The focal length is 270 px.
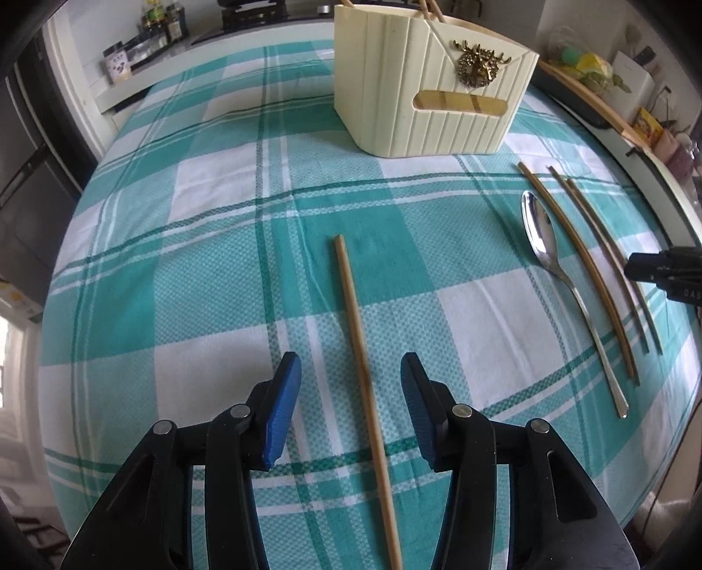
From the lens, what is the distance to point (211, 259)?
161 millimetres

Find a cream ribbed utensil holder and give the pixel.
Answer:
[421, 87]

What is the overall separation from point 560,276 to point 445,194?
113 millimetres

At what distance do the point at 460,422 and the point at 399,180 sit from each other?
0.179m

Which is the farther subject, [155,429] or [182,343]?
[182,343]

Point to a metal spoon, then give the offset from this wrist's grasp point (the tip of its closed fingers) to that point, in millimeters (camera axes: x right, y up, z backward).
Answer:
[561,276], offset (165, 46, -32)

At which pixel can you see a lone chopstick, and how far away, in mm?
[363, 373], 133 mm

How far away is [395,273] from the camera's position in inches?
6.32

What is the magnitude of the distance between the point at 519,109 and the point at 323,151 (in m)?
0.356

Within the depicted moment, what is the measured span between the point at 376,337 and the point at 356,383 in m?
0.027

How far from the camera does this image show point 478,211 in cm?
18.6

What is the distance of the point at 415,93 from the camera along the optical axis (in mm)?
153

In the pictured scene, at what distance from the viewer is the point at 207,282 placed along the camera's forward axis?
15.5cm

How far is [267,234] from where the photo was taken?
170mm

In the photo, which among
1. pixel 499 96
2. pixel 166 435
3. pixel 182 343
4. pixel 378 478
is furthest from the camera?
pixel 499 96

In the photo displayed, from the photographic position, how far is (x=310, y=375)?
133 millimetres

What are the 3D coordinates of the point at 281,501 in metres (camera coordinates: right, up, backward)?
(-0.034, -0.106, -0.103)

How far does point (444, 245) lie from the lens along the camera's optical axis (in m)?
0.172

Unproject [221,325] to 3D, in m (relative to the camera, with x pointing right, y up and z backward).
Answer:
(-0.073, -0.020, -0.143)

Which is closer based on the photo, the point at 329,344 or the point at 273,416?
the point at 273,416
